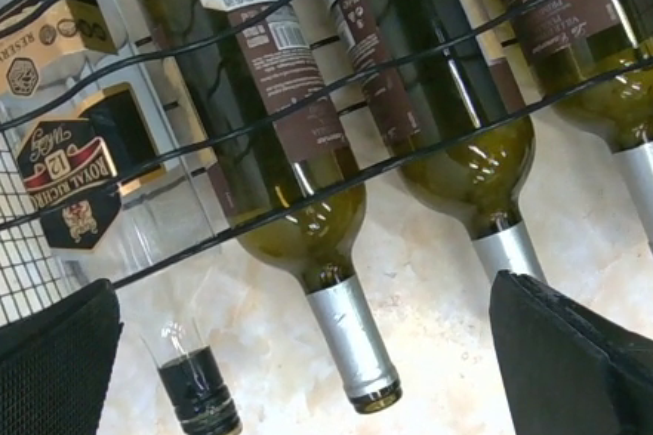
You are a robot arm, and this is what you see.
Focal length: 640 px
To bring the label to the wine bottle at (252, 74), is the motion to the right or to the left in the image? Right
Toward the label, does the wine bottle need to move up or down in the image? Down
